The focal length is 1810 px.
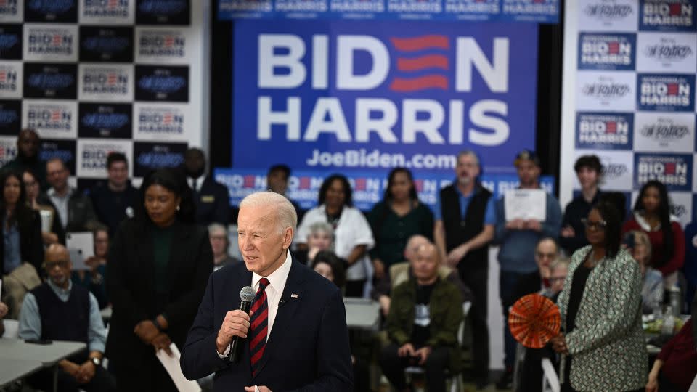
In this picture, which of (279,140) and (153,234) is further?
(279,140)

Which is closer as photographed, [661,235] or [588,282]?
[588,282]

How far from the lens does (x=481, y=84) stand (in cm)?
1578

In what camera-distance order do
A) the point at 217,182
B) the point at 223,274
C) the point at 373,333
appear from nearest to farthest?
the point at 223,274, the point at 373,333, the point at 217,182

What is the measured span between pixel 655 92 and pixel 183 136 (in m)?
4.13

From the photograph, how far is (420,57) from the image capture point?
1584 centimetres

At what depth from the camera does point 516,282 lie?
45.3ft

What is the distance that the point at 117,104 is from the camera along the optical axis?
1606 cm

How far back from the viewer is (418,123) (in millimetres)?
15891

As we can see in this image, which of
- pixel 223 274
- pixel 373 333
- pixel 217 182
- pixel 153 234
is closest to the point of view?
pixel 223 274

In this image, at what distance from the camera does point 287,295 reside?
5.05 metres

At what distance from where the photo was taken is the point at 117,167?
14930mm

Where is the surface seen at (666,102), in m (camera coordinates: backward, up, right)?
(-15.40, 0.79, 2.70)

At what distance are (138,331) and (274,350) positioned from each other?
2969mm

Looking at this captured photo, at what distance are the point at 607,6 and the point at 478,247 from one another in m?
2.69

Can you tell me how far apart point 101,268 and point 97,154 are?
107 inches

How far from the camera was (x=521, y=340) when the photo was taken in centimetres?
870

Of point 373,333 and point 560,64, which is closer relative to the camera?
point 373,333

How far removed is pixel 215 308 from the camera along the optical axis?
515 cm

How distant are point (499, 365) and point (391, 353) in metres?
4.32

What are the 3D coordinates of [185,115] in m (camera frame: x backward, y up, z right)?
(-15.99, 0.72, -1.44)

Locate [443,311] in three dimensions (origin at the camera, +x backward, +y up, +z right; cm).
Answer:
(-1159, -74, 61)

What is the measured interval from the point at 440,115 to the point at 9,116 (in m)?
3.83
